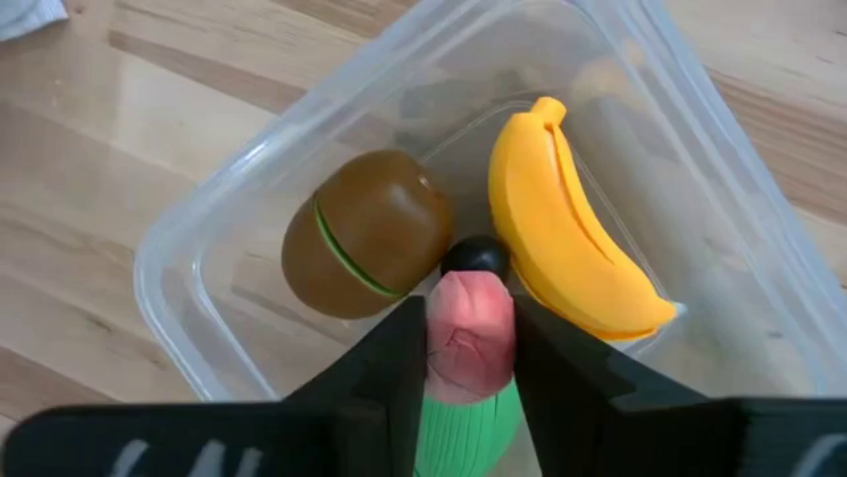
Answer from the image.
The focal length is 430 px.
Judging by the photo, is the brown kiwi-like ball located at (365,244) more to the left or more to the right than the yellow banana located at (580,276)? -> left
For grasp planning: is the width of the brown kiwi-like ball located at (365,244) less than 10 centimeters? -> yep
